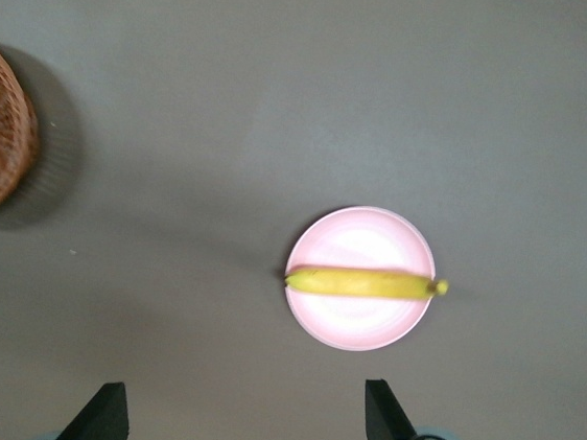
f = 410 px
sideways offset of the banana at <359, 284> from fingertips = right: 12.9 centimeters
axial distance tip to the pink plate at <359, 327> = 39.9 centimeters
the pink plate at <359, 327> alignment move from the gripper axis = right: 13.8 centimeters / down: 11.2 centimeters
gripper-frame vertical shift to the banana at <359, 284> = down: 4.2 centimeters
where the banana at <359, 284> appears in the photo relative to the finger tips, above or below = above
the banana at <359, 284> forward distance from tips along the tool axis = 36.7 centimeters
